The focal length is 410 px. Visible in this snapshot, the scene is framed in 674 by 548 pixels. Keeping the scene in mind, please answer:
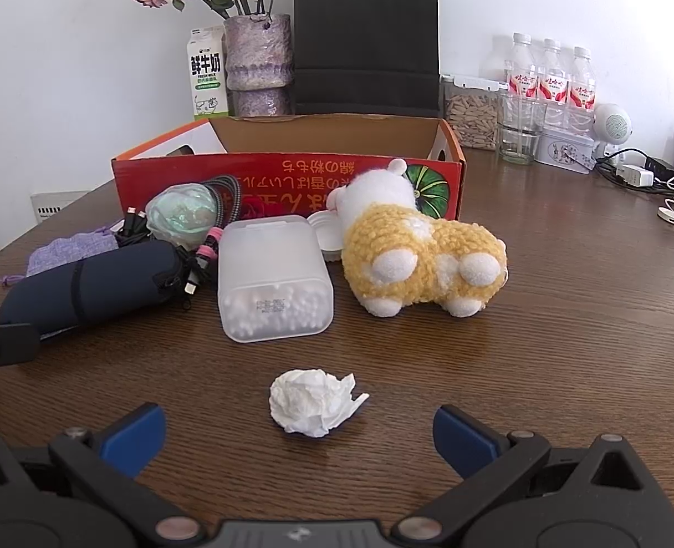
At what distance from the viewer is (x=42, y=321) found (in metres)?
0.217

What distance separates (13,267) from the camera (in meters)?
0.329

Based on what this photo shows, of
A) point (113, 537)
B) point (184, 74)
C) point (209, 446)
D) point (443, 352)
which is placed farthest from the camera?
point (184, 74)

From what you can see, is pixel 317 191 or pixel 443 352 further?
pixel 317 191

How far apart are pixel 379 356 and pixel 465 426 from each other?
0.118 m

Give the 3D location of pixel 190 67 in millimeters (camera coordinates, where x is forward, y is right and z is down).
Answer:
(711, -279, -418)

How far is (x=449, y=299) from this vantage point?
0.245 m

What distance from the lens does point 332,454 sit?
0.169 meters

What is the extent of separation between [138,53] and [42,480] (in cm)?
102.6

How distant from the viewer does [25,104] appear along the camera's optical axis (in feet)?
3.026

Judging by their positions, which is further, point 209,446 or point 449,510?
point 209,446

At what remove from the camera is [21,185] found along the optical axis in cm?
108.3

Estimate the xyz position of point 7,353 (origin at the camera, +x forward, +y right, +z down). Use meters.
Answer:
(0.145, -0.154, 0.034)

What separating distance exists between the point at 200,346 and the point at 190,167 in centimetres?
18.3

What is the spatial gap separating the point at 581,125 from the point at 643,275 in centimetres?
47.4

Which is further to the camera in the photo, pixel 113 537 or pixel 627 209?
pixel 627 209

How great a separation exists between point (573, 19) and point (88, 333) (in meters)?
0.898

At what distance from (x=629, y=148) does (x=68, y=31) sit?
4.441 feet

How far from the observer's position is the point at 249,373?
8.39 inches

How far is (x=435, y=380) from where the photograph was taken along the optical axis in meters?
0.209

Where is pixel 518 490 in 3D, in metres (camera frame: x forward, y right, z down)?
(0.070, 0.038, 0.043)

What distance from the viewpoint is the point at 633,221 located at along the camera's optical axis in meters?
0.430

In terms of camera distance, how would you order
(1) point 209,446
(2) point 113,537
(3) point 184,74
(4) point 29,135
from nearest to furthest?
(2) point 113,537
(1) point 209,446
(3) point 184,74
(4) point 29,135
